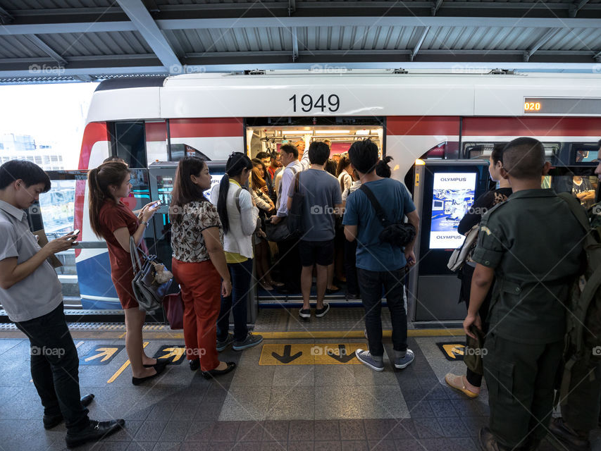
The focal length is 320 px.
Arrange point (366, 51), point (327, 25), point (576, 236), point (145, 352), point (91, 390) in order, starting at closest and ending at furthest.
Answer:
point (576, 236) → point (91, 390) → point (145, 352) → point (327, 25) → point (366, 51)

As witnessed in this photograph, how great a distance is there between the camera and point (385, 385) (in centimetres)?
254

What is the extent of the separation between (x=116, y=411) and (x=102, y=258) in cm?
231

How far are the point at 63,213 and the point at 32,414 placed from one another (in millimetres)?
2722

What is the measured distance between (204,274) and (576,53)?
29.1ft

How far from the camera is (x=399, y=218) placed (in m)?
2.48

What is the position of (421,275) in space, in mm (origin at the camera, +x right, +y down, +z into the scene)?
(1352, 552, 3466)

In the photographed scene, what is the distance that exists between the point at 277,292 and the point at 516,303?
2.94m

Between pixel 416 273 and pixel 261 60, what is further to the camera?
pixel 261 60

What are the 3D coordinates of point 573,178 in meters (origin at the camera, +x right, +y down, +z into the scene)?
(3.13, -0.54, 3.49)

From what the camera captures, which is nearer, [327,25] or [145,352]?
[145,352]

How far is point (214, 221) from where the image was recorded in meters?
2.38

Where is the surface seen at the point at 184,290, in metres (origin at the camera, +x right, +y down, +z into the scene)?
(-0.92, 0.52, 2.59)

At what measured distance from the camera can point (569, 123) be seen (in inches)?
143

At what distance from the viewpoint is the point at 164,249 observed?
3.78m

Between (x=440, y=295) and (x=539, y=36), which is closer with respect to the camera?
(x=440, y=295)

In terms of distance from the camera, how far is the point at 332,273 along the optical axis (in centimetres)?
384

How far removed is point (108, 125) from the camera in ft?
13.0

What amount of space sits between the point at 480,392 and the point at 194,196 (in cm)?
270

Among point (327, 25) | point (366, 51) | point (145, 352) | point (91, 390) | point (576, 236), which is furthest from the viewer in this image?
point (366, 51)

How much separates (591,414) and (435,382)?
0.98m

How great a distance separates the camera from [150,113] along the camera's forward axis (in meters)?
3.82

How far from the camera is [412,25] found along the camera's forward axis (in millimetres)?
5313
